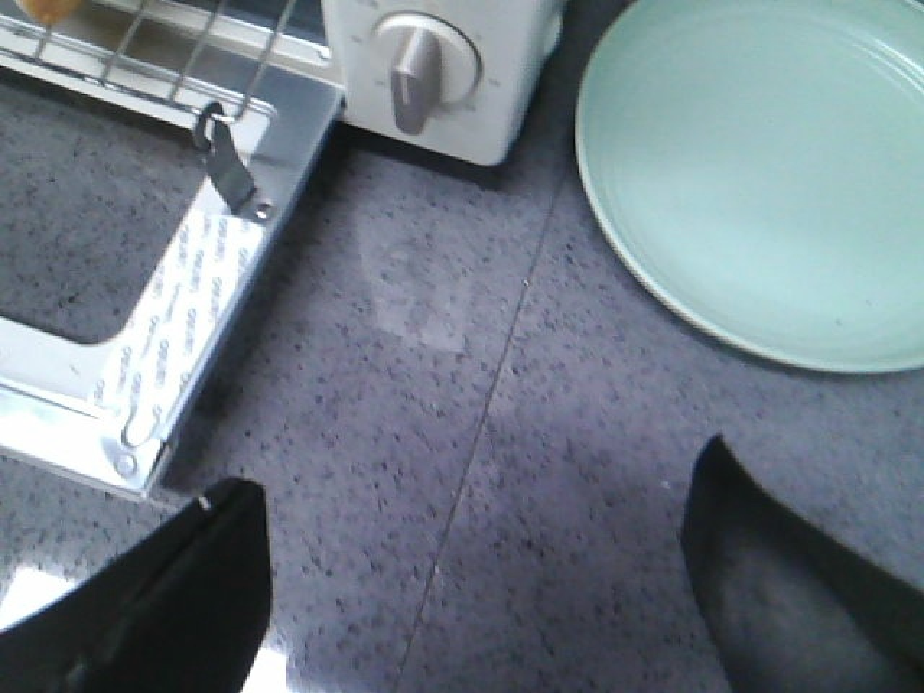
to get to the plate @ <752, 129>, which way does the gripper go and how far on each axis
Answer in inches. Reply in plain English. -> Approximately 5 in to the right, 2 in up and 9 in forward.
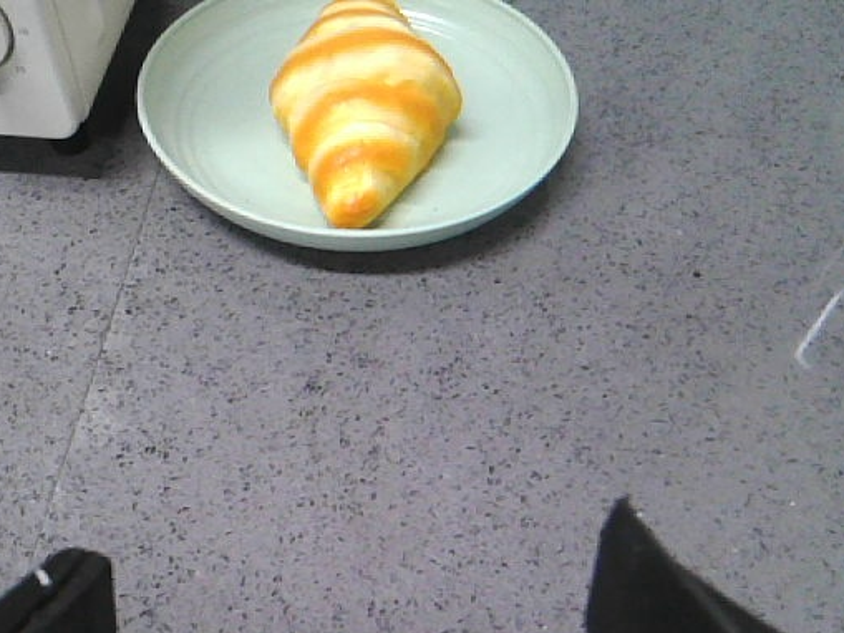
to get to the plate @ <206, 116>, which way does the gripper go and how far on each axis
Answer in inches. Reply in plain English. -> Approximately 3 in to the left, 2 in up and 12 in forward.
